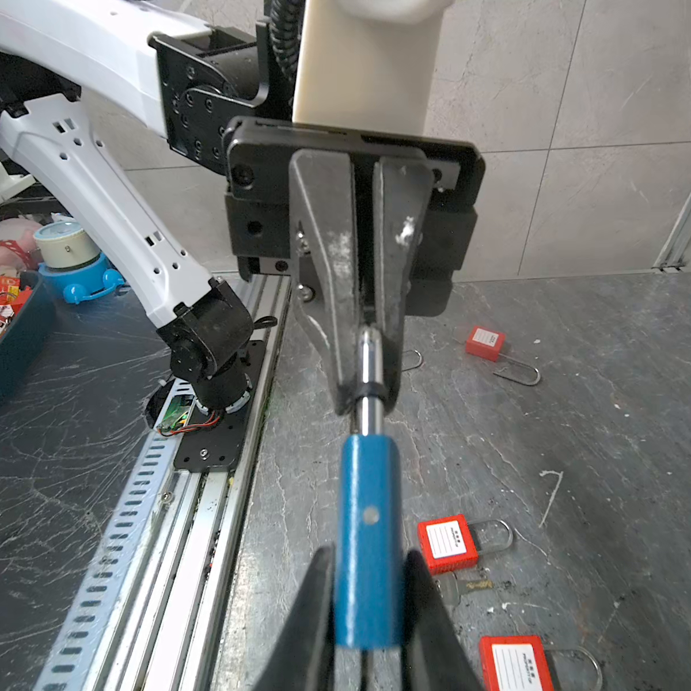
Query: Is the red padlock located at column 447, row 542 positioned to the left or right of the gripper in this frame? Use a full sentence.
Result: Relative to the gripper, the red padlock located at column 447, row 542 is on the right.
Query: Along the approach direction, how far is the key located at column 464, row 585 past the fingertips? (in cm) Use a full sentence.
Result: In the gripper's forward direction, the gap from the tips to the key located at column 464, row 585 measures 15.5 cm.
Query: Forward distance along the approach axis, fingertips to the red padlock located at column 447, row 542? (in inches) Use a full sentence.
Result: Looking down the gripper's axis, the fingertips are behind the red padlock located at column 447, row 542 by 6.9 in.
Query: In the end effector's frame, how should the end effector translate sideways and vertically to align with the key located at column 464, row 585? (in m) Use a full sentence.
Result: The in-plane displacement from the gripper axis to the key located at column 464, row 585 amounts to 0.089 m to the right and 0.245 m down.
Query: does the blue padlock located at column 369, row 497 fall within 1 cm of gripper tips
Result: No.
